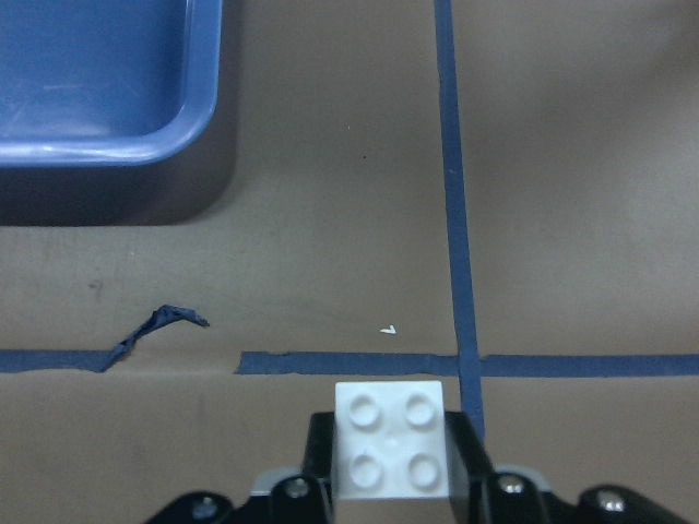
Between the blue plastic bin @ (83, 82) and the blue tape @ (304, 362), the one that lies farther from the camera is the blue plastic bin.
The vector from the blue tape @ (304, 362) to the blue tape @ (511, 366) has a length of 3.8 inches.
